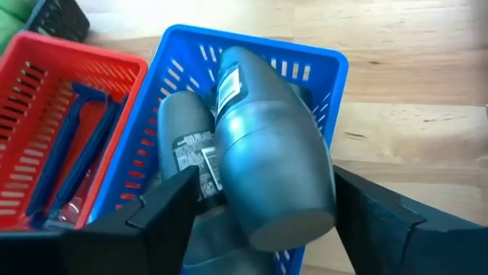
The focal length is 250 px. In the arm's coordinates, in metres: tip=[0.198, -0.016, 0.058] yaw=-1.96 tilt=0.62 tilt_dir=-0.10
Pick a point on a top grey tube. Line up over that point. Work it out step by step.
Top grey tube: pixel (306, 190)
Where the gripper would land: (267, 179)
Error right in the picture ≈ 0.015 m
Error up in the picture ≈ -0.006 m
Picture right, in the arm's axes = (cos(yaw), sin(yaw)) = (cos(-1.96), sin(-1.96)) = (-0.379, -0.925)
Picture up, in the arm's axes = (-sin(yaw), cos(yaw)) = (0.925, -0.379)
Move = error right × picture right + error up × picture up = 0.015 × (-0.379, -0.925) + (-0.006) × (0.925, -0.379) = (-0.011, -0.012) m
Goal = tip + move = (0.198, -0.016) + (-0.011, -0.012) = (0.187, -0.028) m
Length of the move = √((-0.011)² + (-0.012)²) = 0.016 m
Lined up to begin with (within 0.02 m)? 0.016 < 0.02, so yes
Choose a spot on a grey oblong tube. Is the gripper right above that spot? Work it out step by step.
Grey oblong tube: pixel (266, 168)
Where the gripper would land: (267, 179)
Error right in the picture ≈ 0.003 m
Error up in the picture ≈ 0.001 m
Picture right, in the arm's axes = (cos(yaw), sin(yaw)) = (cos(-1.96), sin(-1.96)) = (-0.379, -0.925)
Picture up, in the arm's axes = (-sin(yaw), cos(yaw)) = (0.925, -0.379)
Move = error right × picture right + error up × picture up = 0.003 × (-0.379, -0.925) + 0.001 × (0.925, -0.379) = (0.000, -0.003) m
Goal = tip + move = (0.198, -0.016) + (0.000, -0.003) = (0.198, -0.019) m
Length of the move = √(0.000² + (-0.003)²) = 0.003 m
Lined up (within 0.02 m)? 0.003 < 0.02, so yes
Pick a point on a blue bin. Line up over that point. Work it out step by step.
Blue bin: pixel (175, 53)
Where the gripper would land: (267, 179)
Error right in the picture ≈ -0.060 m
Error up in the picture ≈ 0.083 m
Picture right, in the arm's axes = (cos(yaw), sin(yaw)) = (cos(-1.96), sin(-1.96)) = (-0.379, -0.925)
Picture up, in the arm's axes = (-sin(yaw), cos(yaw)) = (0.925, -0.379)
Move = error right × picture right + error up × picture up = -0.060 × (-0.379, -0.925) + 0.083 × (0.925, -0.379) = (0.100, 0.024) m
Goal = tip + move = (0.198, -0.016) + (0.100, 0.024) = (0.298, 0.008) m
Length of the move = √(0.100² + 0.024²) = 0.103 m
Lined up to begin with (within 0.02 m)? 0.103 ≥ 0.02, so no
